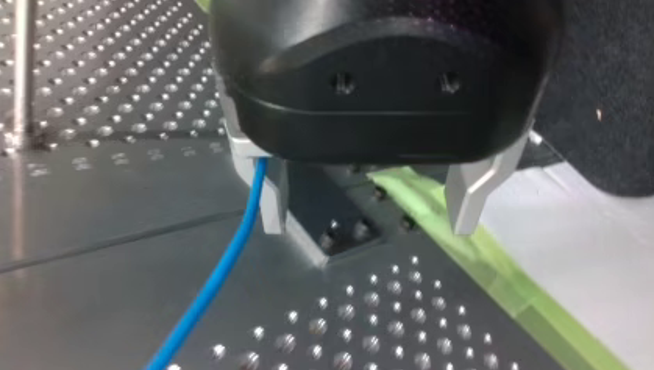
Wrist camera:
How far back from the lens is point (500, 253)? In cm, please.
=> It's roughly 33.2 centimeters from the lens.
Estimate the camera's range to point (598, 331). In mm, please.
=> Estimated at 309 millimeters.
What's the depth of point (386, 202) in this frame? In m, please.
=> The depth is 0.328 meters.
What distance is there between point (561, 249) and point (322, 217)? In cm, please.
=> Around 21.3 centimeters.
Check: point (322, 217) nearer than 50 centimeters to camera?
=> yes
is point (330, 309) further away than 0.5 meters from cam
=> no
